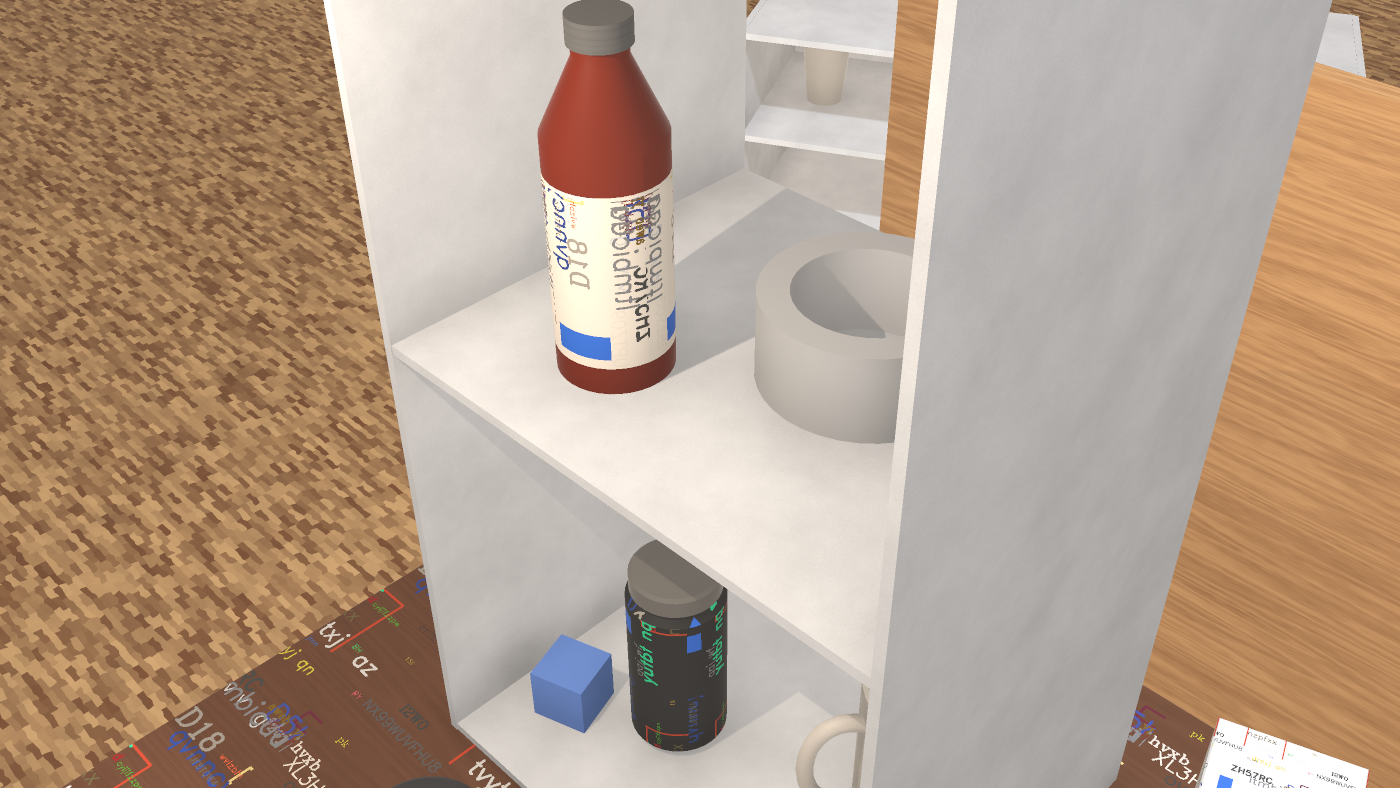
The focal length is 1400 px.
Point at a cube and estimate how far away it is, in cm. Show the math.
Pixel: (572, 683)
Endpoints: (556, 720), (587, 645)
Size in the image = sqrt((587 - 556)^2 + (720 - 645)^2) = 81 px
Real size: about 5.0 cm
Depth = focal length * real size / size in the image = 1400 * 5.0 / 81 = 86.4 cm
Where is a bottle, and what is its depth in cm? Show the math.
Pixel: (608, 209)
Endpoints: (543, 201), (672, 191)
Size in the image = sqrt((672 - 543)^2 + (201 - 191)^2) = 129 px
Real size: about 5.8 cm
Depth = focal length * real size / size in the image = 1400 * 5.8 / 129 = 62.9 cm
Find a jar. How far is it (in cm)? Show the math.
Pixel: (675, 649)
Endpoints: (627, 645), (726, 645)
Size in the image = 726 - 627 = 99 px
Real size: about 5.8 cm
Depth = focal length * real size / size in the image = 1400 * 5.8 / 99 = 82.0 cm
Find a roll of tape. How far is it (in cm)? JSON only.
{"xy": [824, 361], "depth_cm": 62.3}
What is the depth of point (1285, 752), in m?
0.62
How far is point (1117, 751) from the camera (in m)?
0.83
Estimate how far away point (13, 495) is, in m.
2.09
